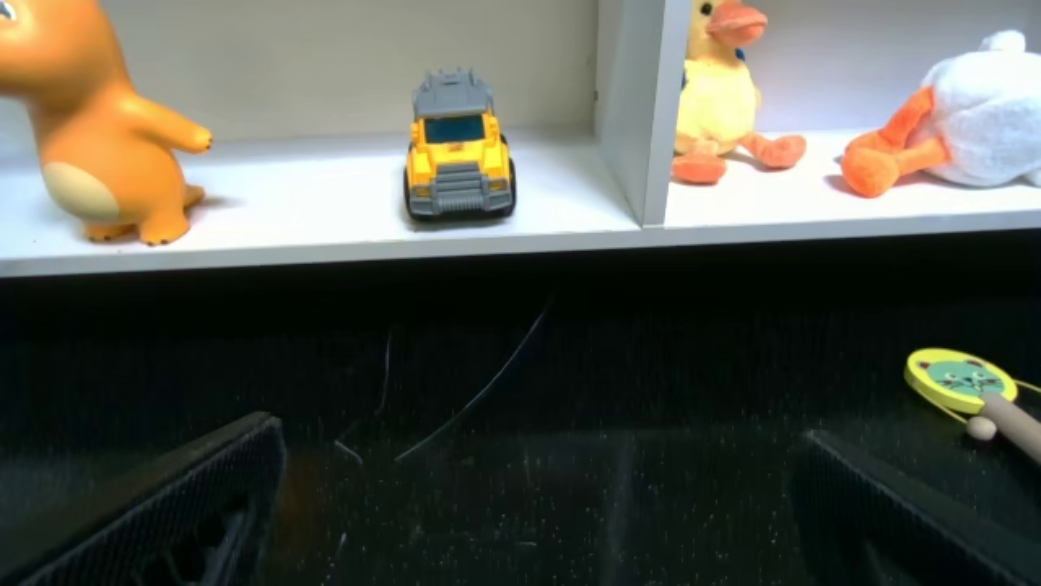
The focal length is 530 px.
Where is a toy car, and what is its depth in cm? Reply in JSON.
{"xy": [461, 176], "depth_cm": 27.4}
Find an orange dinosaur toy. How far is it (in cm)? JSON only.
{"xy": [109, 135], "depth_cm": 26.5}
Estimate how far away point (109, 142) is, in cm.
26.6
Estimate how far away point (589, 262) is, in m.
0.444
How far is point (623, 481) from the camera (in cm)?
26.6
